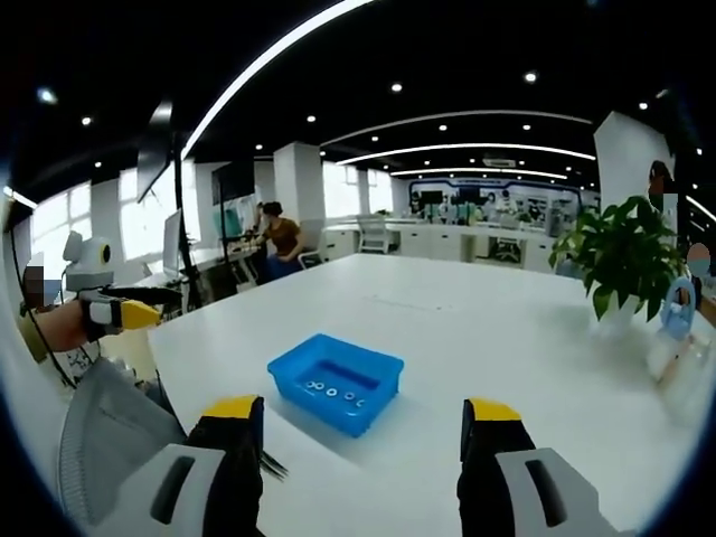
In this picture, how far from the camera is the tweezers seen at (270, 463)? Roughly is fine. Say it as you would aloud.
twenty centimetres
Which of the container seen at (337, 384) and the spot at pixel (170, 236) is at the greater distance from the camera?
the spot at pixel (170, 236)
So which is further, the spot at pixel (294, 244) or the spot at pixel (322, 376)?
the spot at pixel (294, 244)
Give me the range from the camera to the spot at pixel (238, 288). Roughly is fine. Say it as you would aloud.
two hundred thirty-seven centimetres
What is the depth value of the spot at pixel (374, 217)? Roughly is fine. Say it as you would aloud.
three hundred nine centimetres
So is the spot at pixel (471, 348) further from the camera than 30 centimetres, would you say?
yes
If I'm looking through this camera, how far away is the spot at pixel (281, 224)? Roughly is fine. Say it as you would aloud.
two hundred sixteen centimetres
